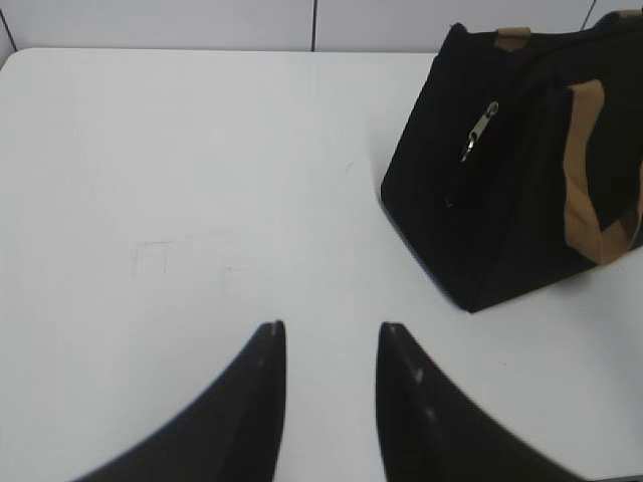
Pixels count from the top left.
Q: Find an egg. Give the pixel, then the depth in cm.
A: no egg visible
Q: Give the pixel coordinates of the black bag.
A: x=501, y=192
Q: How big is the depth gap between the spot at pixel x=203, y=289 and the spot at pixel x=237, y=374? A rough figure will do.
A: 34 cm
